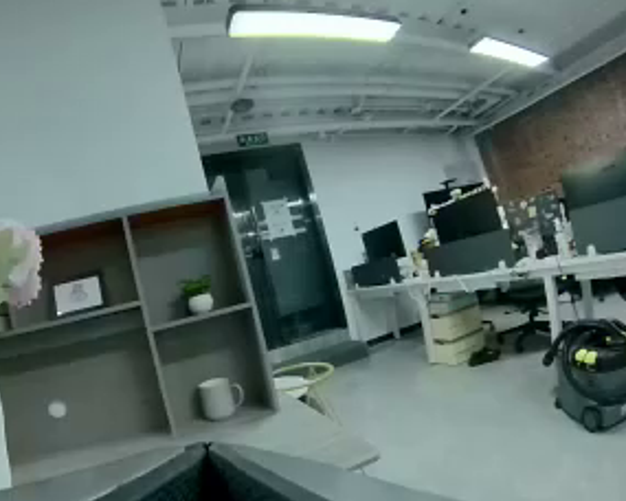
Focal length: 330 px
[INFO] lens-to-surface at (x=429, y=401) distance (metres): 2.2
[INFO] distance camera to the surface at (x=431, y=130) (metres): 5.0
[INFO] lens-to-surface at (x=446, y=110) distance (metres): 4.6
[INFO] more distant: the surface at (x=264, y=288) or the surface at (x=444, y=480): surface at (x=264, y=288)
